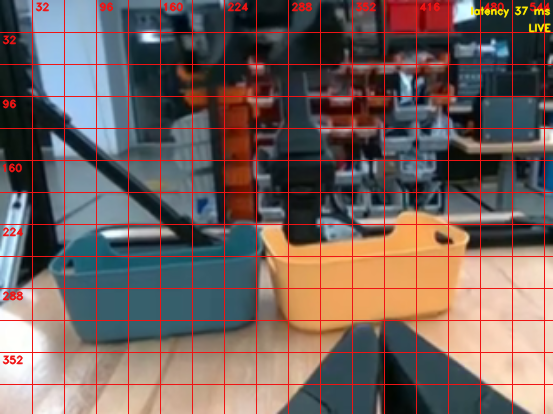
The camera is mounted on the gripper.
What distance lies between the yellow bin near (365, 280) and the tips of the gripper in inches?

~17.1 inches.

